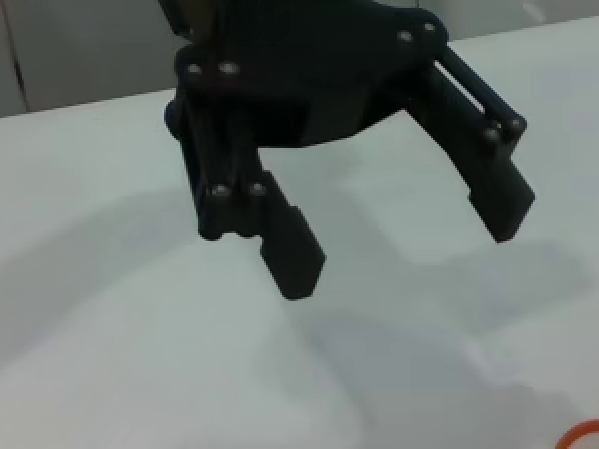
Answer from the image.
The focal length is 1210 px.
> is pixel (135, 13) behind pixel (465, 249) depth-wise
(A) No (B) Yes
(B) Yes
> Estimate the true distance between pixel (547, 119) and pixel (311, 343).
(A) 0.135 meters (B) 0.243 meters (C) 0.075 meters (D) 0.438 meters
(B) 0.243 meters
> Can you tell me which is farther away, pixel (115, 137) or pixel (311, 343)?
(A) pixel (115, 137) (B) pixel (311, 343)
(A) pixel (115, 137)
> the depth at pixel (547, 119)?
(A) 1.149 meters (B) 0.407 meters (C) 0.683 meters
(C) 0.683 meters
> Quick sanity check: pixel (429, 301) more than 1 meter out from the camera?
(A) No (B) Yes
(A) No
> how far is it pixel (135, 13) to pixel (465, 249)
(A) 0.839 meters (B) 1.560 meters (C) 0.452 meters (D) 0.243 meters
(B) 1.560 meters
